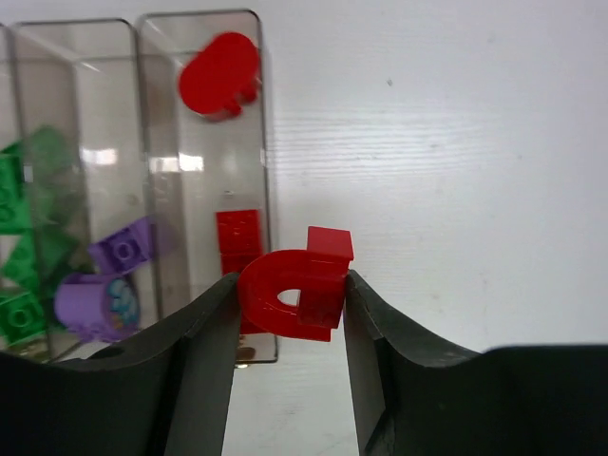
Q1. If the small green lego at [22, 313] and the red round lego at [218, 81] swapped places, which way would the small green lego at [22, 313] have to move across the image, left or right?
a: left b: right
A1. b

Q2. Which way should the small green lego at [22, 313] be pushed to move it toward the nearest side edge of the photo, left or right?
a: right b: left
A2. b

